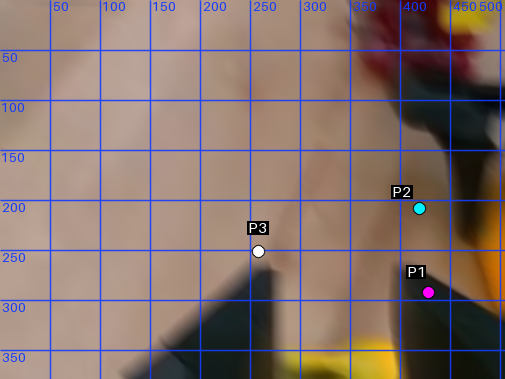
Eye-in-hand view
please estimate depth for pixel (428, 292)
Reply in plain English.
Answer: The distance between the lens and pixel (428, 292) is 9.3 cm.
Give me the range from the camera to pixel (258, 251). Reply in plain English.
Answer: From where the picture was taken, pixel (258, 251) is about 33.2 cm away.
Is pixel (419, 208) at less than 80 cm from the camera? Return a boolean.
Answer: true
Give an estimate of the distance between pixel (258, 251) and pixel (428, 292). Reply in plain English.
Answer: The estimated distance from pixel (428, 292) to pixel (258, 251) is 24.1 cm.
